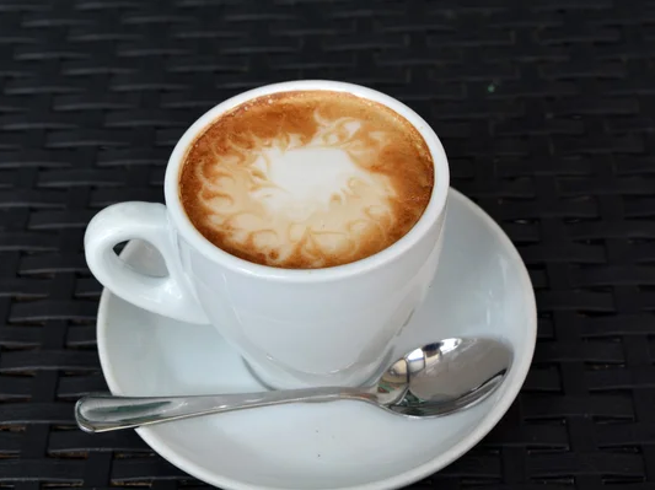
Is the white ceramic cup near (277, 297) out past 6.2 in from the camera? Write 1 for yes and 0 for no.
Answer:
1
Please tell me the depth of the metal spoon near (392, 393) as seen from the camera. Answer in inches.
Answer:
Maybe 14.5 in.
How far away from the viewer does the cup rim near (321, 272) sit (inches)?
Answer:
I'd estimate 13.0 in.
